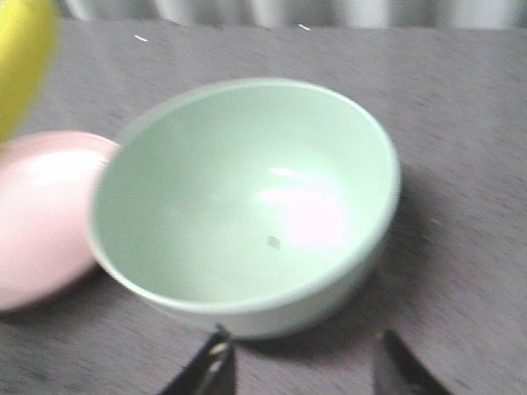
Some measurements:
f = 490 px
Looking at the gripper, is the pink plate seen at column 25, row 222 off to its left or its right?
Answer:
left
Relative to where the hand is now, is the green bowl seen at column 247, row 201 left or right?
Answer:
left
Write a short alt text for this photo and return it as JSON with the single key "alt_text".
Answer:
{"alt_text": "An empty pale green bowl on a dark grey surface, with a pink dish and part of a yellow object at the left."}
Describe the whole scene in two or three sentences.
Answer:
An empty, shiny pale green bowl sits on a dark grey surface in the middle of the view. A pink dish is partly visible to its left, and a blurry yellow object pokes in at the top left. Two dark gripper tips show at the bottom edge.
Report the distance the green bowl seen at column 247, row 201 lies ahead of the fingertips along the gripper's heading. In inches, please.
Answer:
approx. 11.2 in
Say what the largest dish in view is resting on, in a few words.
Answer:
A dark grey surface
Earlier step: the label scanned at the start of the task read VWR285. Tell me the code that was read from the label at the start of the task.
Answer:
The label read VWR285.
